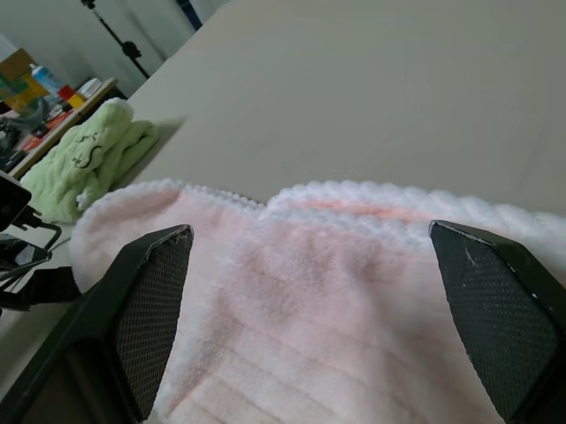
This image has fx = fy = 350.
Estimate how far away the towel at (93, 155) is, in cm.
39.8
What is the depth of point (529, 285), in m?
0.063
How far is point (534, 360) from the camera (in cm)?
6.1
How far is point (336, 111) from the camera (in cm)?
26.5
